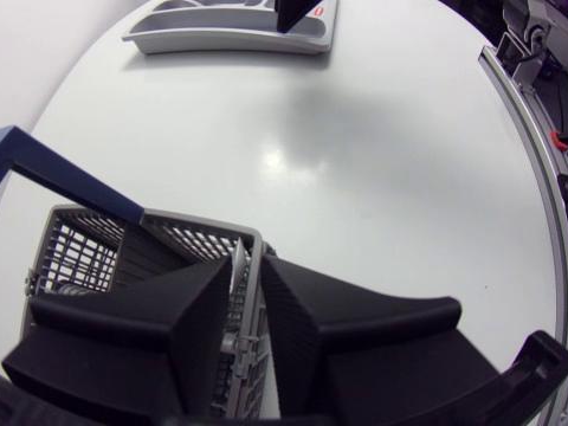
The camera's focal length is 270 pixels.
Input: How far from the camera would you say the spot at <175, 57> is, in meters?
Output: Close to 0.369 m.
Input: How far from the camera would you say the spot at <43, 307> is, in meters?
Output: Close to 0.032 m.
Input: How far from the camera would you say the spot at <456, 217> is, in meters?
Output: Close to 0.243 m.
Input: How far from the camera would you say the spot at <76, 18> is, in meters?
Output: Close to 0.384 m.
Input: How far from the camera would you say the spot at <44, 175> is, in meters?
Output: Close to 0.061 m.
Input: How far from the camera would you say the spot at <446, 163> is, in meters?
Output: Close to 0.268 m.
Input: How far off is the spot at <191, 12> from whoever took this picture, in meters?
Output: 0.354 m or so.
